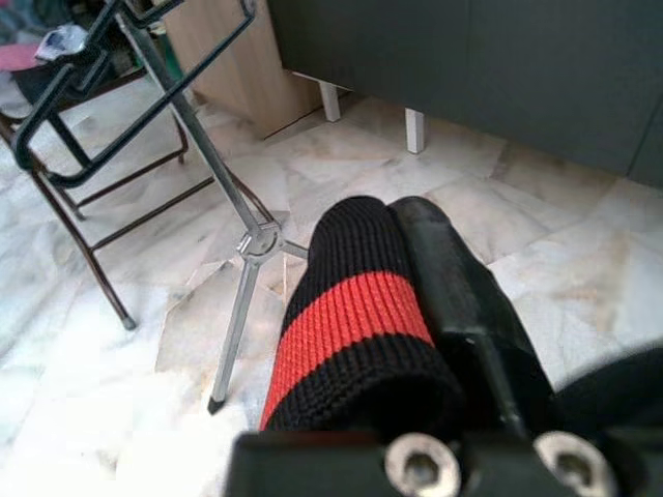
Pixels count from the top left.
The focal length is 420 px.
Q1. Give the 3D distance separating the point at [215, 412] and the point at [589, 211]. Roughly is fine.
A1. About 38 in, straight-line.

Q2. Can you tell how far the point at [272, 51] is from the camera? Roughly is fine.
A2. Estimated at 55 in.

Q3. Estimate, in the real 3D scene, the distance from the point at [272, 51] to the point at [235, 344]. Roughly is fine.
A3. ~41 in

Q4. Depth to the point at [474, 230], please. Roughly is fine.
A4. 41 in, roughly.

